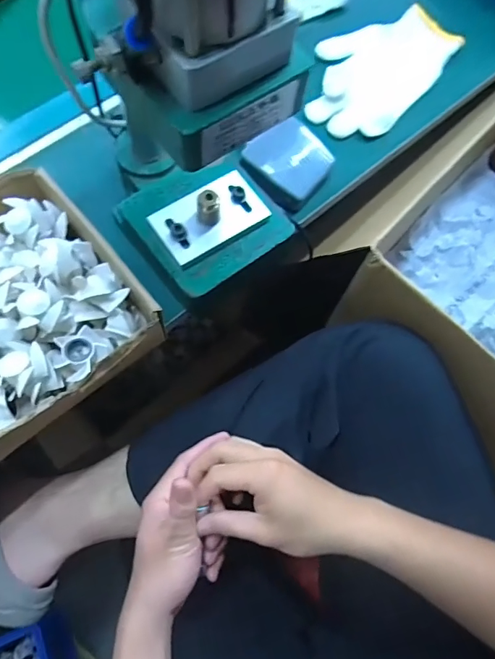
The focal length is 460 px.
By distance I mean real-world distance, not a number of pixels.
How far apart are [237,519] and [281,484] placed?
0.161 feet

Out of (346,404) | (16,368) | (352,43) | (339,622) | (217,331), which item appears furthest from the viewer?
(217,331)

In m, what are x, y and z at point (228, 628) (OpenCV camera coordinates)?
(-0.020, 0.316, 0.477)

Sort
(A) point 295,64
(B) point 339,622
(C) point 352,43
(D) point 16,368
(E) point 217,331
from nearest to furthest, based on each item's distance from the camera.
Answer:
(A) point 295,64 < (D) point 16,368 < (B) point 339,622 < (C) point 352,43 < (E) point 217,331

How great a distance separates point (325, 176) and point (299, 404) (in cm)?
25.1

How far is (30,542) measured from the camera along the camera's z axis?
1.614 ft

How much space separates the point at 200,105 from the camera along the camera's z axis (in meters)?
0.254

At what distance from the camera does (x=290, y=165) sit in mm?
493

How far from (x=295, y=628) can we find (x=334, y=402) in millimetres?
255

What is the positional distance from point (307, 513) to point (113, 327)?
0.221 m

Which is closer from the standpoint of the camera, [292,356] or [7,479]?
[292,356]

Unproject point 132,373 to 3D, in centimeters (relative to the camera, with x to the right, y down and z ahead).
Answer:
(-27.6, 10.6, 108.4)

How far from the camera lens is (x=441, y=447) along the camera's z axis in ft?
1.365

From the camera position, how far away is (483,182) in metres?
0.712

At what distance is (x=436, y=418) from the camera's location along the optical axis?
419mm

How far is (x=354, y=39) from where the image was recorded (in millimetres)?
593

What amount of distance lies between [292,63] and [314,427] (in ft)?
0.984

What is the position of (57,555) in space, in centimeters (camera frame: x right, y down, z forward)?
(-20.9, 24.8, 49.3)

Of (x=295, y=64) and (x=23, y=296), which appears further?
(x=23, y=296)

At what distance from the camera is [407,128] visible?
0.546 meters

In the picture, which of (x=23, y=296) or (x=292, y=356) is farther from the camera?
(x=292, y=356)

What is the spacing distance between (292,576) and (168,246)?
388 mm

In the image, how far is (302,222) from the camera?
19.72 inches
